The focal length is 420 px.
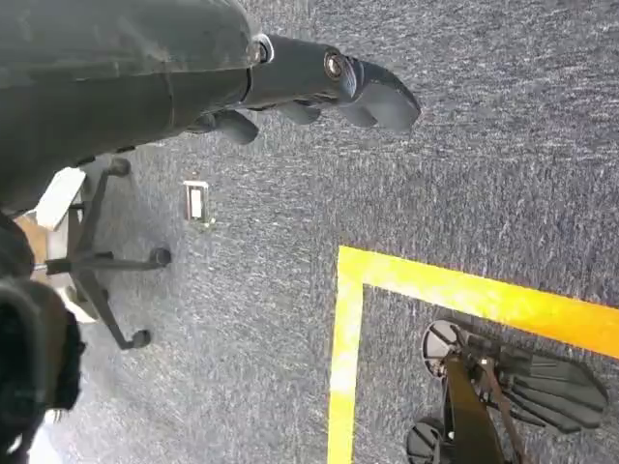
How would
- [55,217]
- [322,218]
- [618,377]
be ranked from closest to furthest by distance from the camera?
[618,377]
[322,218]
[55,217]

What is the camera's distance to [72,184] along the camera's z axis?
0.887m

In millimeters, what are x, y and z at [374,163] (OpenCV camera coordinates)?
(78, -82, 502)

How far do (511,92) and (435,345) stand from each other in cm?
27.6

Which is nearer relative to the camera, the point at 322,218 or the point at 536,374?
the point at 536,374

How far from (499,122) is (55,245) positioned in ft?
3.091

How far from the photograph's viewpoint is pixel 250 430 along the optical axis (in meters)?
0.696

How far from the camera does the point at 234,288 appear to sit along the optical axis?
0.689 meters

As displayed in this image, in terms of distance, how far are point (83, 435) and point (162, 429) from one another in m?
0.381

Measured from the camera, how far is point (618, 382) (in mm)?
367

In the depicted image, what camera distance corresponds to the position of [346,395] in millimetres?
565

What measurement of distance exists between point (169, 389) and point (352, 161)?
61.6 cm

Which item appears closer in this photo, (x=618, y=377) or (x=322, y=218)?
(x=618, y=377)

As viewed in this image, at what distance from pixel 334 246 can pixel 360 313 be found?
9.4 centimetres

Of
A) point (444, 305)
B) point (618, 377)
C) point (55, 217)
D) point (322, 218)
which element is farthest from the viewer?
point (55, 217)

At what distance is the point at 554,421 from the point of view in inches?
15.40

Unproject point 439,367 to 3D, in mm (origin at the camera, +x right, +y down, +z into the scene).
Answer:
(145, 151, 461)

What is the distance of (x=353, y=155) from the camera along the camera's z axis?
519mm

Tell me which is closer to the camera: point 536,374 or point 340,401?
point 536,374

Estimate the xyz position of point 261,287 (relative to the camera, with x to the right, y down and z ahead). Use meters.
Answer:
(-0.074, 0.087, 0.649)

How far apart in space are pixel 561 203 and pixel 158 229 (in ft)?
2.232

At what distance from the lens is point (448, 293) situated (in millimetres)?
458

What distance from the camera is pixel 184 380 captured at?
804 mm
